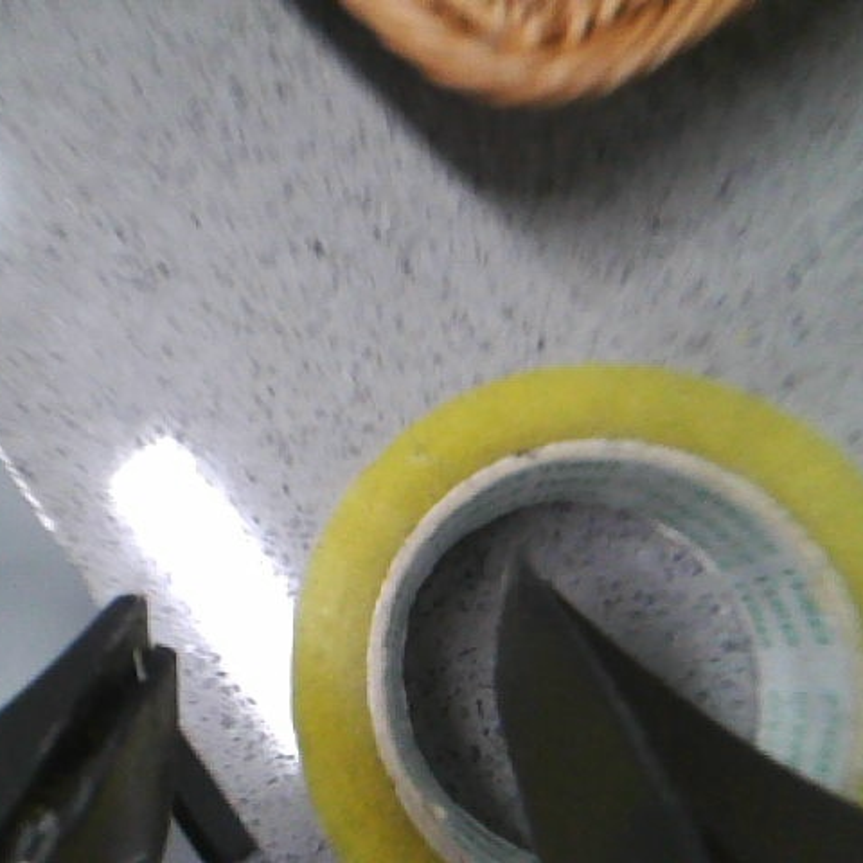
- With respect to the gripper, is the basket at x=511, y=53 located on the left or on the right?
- right
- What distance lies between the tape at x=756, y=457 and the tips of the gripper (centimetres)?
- 8.7 cm
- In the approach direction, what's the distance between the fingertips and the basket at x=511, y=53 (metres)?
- 0.079 m
